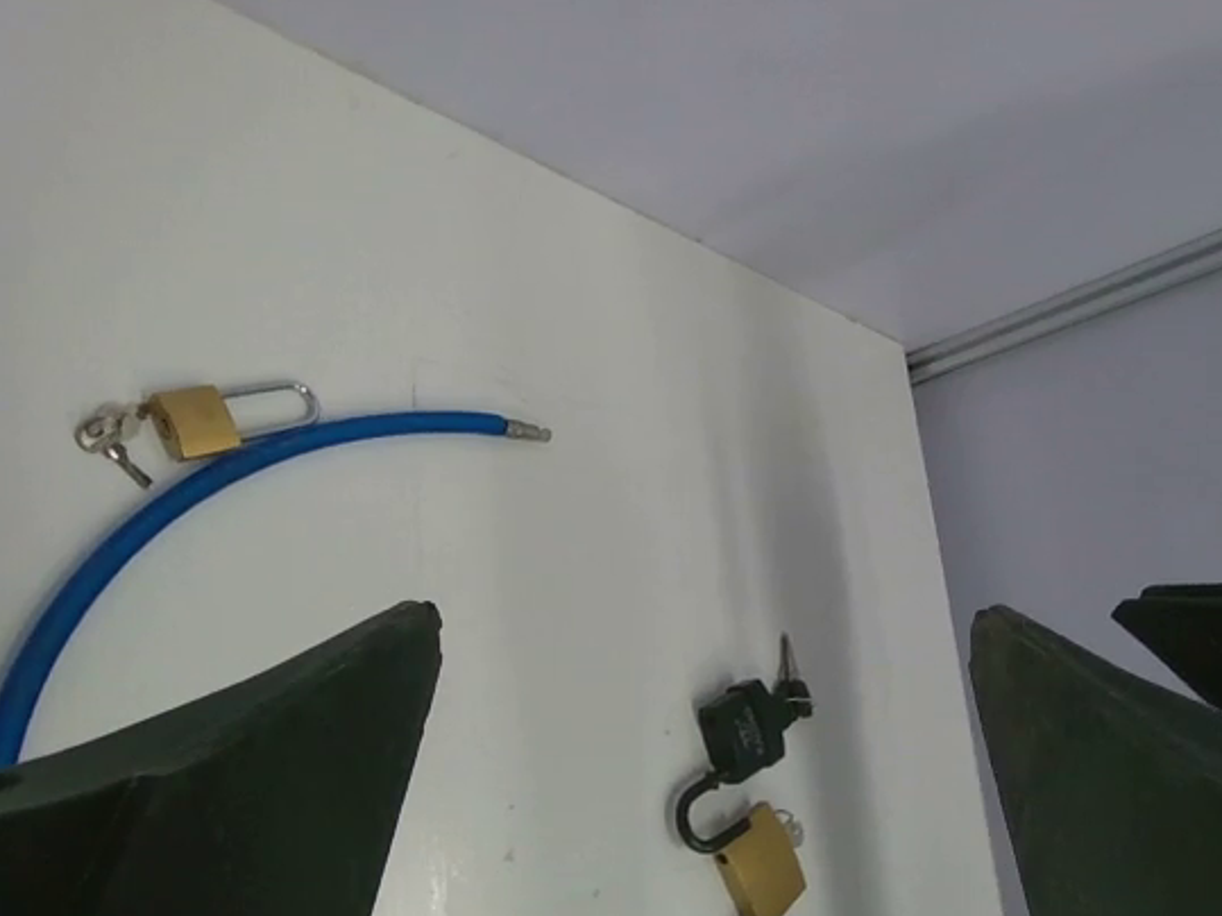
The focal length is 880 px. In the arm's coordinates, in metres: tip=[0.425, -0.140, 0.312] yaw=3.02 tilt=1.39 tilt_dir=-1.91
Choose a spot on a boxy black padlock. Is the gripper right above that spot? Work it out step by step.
Boxy black padlock: pixel (744, 722)
Where the gripper would land: (93, 769)
Offset right in the picture ≈ 0.344 m
Offset up in the picture ≈ 0.062 m
Picture right, in the arm's axes = (cos(yaw), sin(yaw)) = (cos(3.02), sin(3.02)) = (-0.993, 0.121)
Picture up, in the arm's axes = (-sin(yaw), cos(yaw)) = (-0.121, -0.993)
Move = offset right * picture right + offset up * picture up = 0.344 * (-0.993, 0.121) + 0.062 * (-0.121, -0.993) = (-0.349, -0.020) m
Target = tip + move = (0.425, -0.140) + (-0.349, -0.020) = (0.076, -0.160) m
Length of the move = sqrt((-0.349)^2 + (-0.020)^2) = 0.350 m
Lined up (within 0.02 m)? 0.350 >= 0.02, so no
